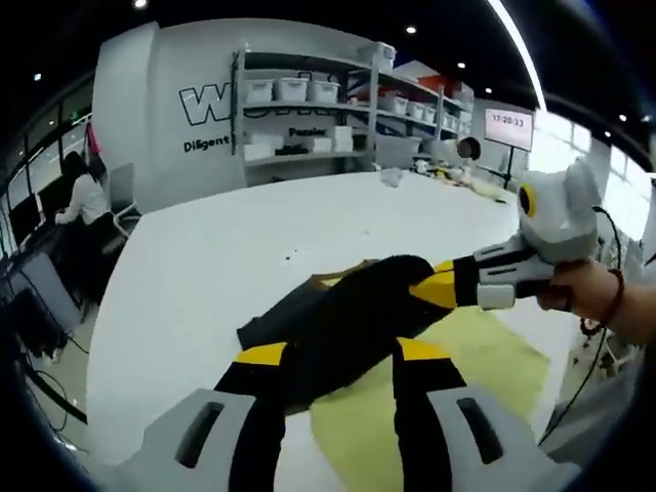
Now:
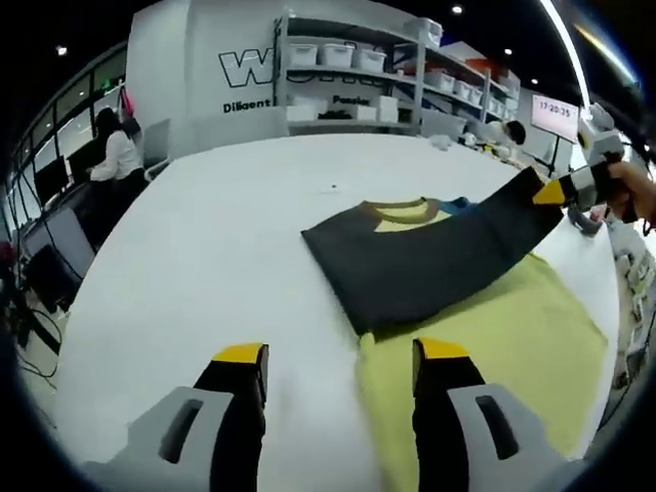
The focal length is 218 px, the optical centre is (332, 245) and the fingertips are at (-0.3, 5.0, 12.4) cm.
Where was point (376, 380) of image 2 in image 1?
[332, 435]
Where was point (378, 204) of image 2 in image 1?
[326, 275]
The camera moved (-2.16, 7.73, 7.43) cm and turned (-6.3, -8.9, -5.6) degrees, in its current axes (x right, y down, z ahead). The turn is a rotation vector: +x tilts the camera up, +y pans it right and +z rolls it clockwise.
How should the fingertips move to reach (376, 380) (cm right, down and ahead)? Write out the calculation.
Same point in image 1: (332, 435)
Lens distortion: too large to triangulate
Estimated depth: about 13.1 cm
Right of the camera: about 3.1 cm
Down from the camera: about 9.6 cm
From the fingertips = (right, down, depth) - fingertips = (3.1, 9.6, 13.1) - (-0.3, 5.0, 12.4) = (3.4, 4.6, 0.7) cm
Between the fingers? no
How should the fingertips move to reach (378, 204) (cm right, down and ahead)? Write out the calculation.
Same point in image 1: (326, 275)
Lens distortion: small
With the camera's turn undone = (326, 275) rotated by (6.3, 8.9, 5.6) degrees = (358, 252)
Parallax in y = 252 - 204 = 48 px
Pixels from centre = 252 - 245 = 7 px
Depth = (focal length * move down - pixels from centre * move ahead) / parallax = (218 * 7.73 - 7 * 7.43) / 48 = (1685.14 - 52.01) / 48 = 1633.13 / 48 = 34.0 cm
Right of the camera: about 7.4 cm
Down from the camera: about -6.6 cm
From the fingertips = (right, down, depth) - fingertips = (7.4, -6.6, 34.0) - (-0.3, 5.0, 12.4) = (7.7, -11.6, 21.6) cm
Between the fingers? no
